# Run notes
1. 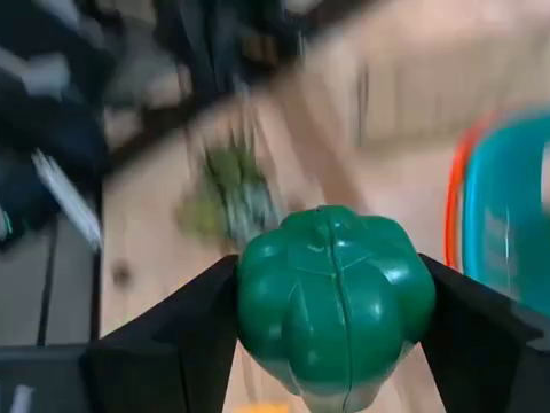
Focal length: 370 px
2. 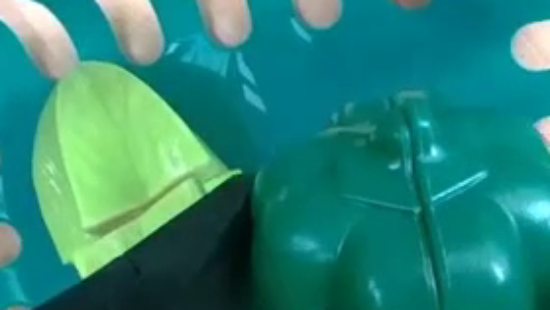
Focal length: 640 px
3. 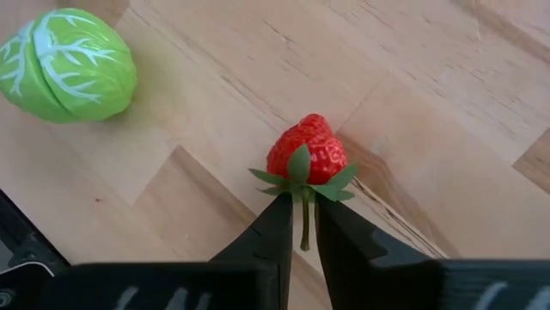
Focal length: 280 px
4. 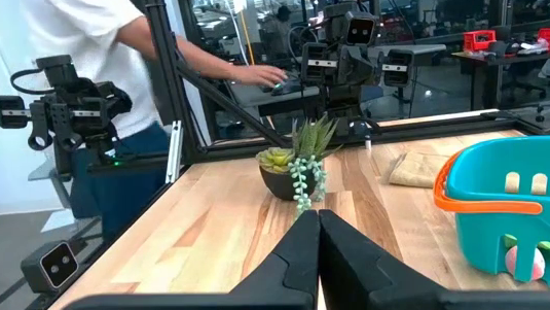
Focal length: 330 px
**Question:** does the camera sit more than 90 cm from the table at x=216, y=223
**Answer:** nope

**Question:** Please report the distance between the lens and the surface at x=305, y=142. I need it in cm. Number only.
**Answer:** 53.0

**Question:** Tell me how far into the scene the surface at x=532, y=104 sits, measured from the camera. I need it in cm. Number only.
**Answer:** 353.0

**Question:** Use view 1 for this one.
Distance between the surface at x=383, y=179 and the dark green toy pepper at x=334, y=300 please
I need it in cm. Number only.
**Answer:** 32.5

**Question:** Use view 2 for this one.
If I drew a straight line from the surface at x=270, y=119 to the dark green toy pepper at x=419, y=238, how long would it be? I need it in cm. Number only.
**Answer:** 11.1

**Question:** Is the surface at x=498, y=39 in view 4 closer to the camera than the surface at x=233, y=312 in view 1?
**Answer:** nope

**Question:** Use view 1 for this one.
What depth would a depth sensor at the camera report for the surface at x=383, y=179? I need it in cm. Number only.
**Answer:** 38.3

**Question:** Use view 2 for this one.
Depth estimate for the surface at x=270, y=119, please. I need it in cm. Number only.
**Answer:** 18.4

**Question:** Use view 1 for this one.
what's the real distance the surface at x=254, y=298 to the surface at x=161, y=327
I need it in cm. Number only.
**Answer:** 2.5

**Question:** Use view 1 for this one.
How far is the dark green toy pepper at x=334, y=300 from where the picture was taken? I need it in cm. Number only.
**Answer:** 7.8

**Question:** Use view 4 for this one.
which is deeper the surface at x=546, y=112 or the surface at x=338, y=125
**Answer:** surface at x=546, y=112

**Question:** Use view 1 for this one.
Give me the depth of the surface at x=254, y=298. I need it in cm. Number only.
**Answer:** 8.4

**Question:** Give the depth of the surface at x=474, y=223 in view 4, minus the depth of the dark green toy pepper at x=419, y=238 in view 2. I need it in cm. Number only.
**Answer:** 21.9

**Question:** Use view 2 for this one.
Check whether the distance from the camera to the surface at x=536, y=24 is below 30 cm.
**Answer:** yep

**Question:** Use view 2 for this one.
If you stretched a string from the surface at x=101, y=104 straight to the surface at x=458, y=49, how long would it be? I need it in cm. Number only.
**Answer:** 9.5

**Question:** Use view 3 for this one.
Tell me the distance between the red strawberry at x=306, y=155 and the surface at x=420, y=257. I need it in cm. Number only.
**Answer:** 5.2

